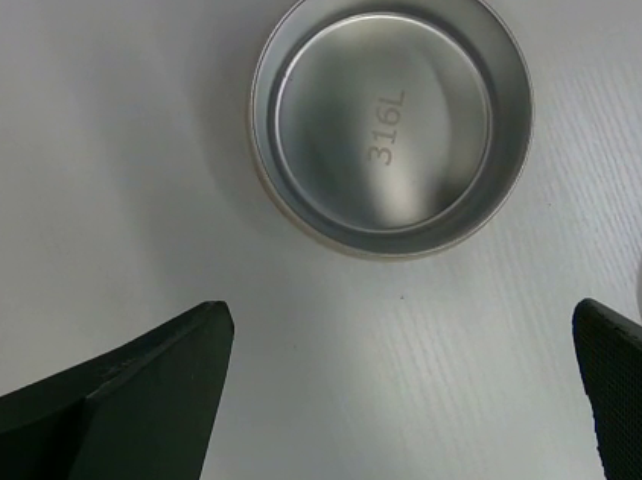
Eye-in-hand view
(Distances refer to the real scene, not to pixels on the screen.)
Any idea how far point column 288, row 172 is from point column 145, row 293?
roughly 8.8cm
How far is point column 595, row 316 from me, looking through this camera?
roughly 12.6cm
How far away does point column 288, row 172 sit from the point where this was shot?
roughly 27.0cm
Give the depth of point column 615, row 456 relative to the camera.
roughly 11.4cm
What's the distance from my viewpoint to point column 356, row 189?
roughly 27.2cm
